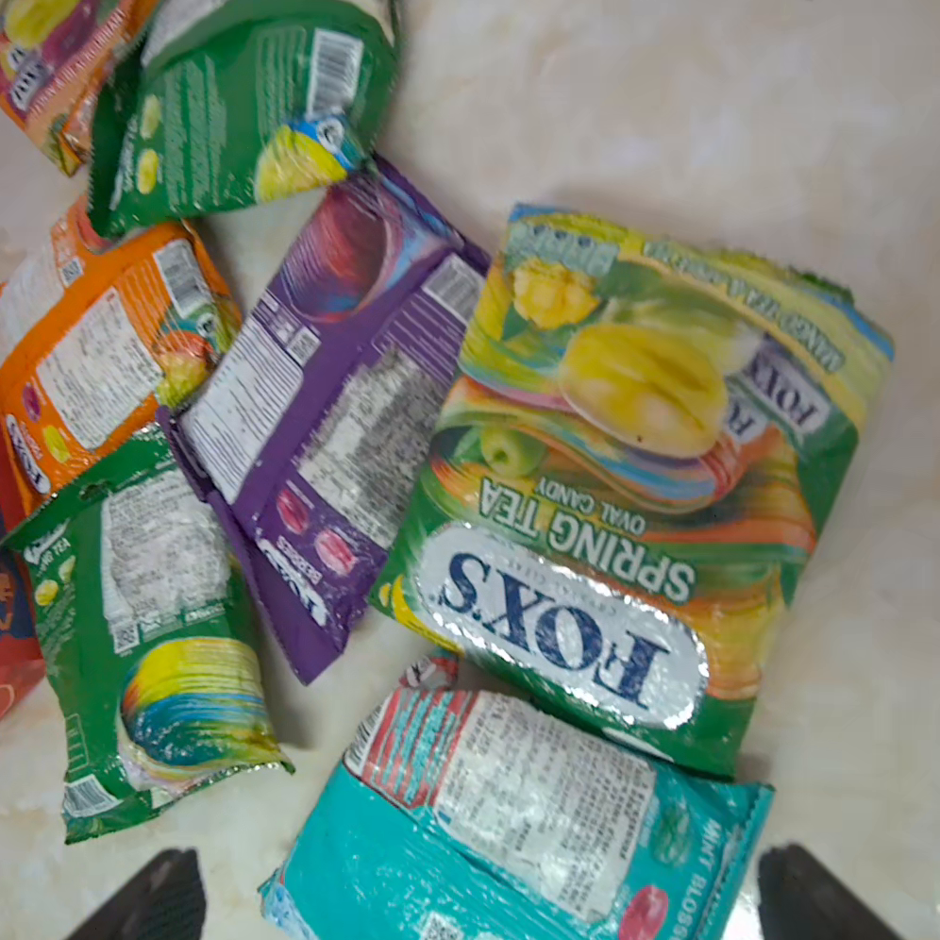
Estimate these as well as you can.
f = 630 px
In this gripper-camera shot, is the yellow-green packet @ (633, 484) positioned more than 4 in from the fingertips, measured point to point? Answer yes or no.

Yes.

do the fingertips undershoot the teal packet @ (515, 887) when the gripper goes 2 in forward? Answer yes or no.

Yes.

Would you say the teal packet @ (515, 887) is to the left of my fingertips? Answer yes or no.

No.

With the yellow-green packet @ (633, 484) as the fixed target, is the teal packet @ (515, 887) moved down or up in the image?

Up.

